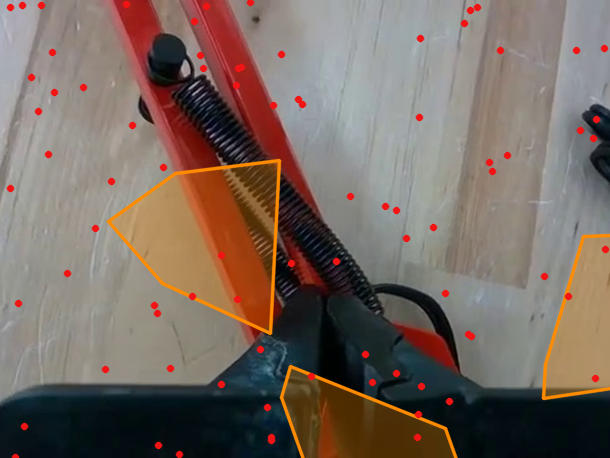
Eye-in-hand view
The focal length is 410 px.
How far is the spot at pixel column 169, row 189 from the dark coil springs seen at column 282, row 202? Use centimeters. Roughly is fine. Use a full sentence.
The distance of the spot at pixel column 169, row 189 from the dark coil springs seen at column 282, row 202 is about 5 centimeters.

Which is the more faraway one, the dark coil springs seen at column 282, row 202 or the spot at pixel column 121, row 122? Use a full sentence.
Between the spot at pixel column 121, row 122 and the dark coil springs seen at column 282, row 202, the one that lies farther from the camera is the spot at pixel column 121, row 122.

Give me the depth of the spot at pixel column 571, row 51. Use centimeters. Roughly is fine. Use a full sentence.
Relative to the camera, the spot at pixel column 571, row 51 sits at a depth of 15 centimeters.

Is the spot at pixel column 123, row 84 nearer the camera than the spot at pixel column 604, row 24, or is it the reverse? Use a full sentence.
Measured from the camera, the closer of the spot at pixel column 123, row 84 and the spot at pixel column 604, row 24 is the spot at pixel column 123, row 84.

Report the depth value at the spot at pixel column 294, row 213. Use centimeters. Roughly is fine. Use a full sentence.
The camera's distance to the spot at pixel column 294, row 213 comes out to 9 centimeters.

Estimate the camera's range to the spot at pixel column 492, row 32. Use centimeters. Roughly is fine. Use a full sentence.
The camera is separated from the spot at pixel column 492, row 32 by 14 centimeters.

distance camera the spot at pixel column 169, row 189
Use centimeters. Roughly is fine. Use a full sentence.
In this image, the depth of the spot at pixel column 169, row 189 is roughly 12 centimeters.

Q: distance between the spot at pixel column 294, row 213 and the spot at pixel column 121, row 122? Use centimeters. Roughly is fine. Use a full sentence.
The estimated distance from the spot at pixel column 121, row 122 to the spot at pixel column 294, row 213 is 7 centimeters.

